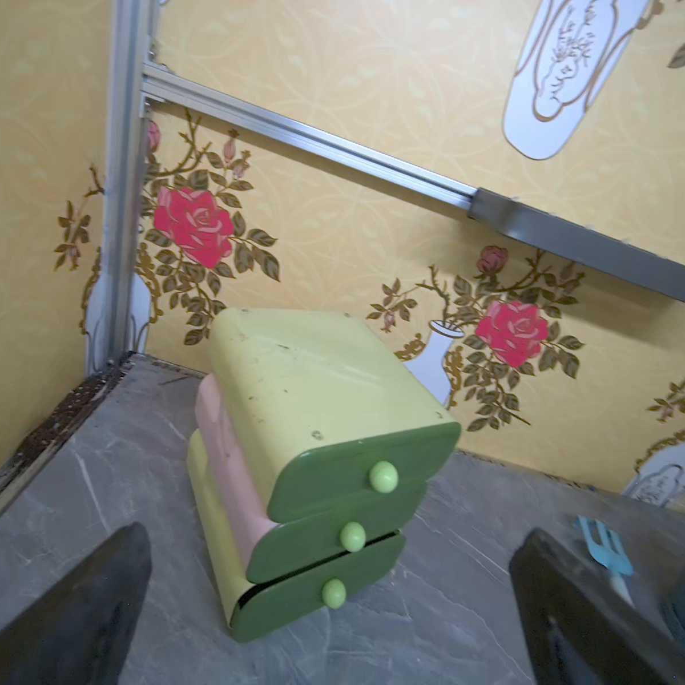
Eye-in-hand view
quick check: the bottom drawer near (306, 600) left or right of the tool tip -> left
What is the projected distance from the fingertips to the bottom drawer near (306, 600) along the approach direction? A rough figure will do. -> approximately 16 cm
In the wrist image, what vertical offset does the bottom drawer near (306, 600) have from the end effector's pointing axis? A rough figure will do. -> 30 cm down
